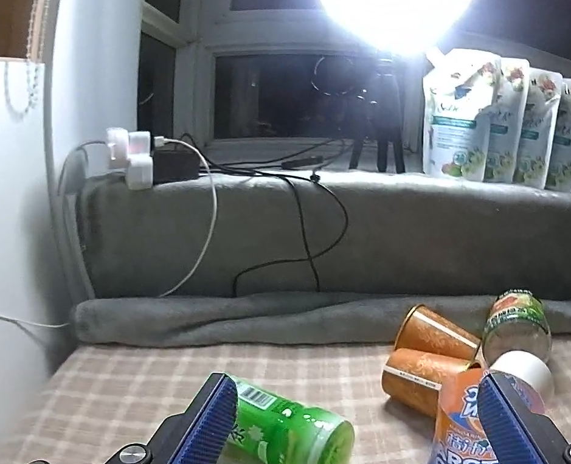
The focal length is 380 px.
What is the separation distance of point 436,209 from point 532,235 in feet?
0.51

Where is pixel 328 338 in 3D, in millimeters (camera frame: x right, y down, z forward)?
(51, 130, 446)

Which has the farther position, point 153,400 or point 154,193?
point 154,193

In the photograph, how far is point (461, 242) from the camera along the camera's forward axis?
1.485ft

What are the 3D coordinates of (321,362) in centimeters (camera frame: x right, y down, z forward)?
(4.0, 15.2, 41.9)

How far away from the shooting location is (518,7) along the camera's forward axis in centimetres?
98.2

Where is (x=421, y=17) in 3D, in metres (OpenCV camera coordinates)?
(0.182, -0.326, 0.466)

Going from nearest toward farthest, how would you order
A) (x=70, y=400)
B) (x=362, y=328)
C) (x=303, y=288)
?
(x=70, y=400), (x=362, y=328), (x=303, y=288)

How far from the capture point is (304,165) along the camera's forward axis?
57.1 centimetres

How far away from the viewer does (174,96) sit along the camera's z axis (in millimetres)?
1090

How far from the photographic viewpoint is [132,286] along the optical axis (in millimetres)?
500

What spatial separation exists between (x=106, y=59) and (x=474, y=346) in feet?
2.38

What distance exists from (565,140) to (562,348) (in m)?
0.37

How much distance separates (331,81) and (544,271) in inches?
35.94

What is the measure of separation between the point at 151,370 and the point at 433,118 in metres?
0.55

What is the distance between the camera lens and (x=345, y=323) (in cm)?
44.3

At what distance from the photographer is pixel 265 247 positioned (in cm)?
47.1

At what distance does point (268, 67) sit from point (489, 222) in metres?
0.94

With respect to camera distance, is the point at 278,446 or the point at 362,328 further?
the point at 362,328

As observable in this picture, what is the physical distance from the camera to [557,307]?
1.352 ft

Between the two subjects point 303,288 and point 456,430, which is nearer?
point 456,430

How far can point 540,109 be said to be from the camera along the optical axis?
0.51 meters

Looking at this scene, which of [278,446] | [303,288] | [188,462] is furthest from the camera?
[303,288]
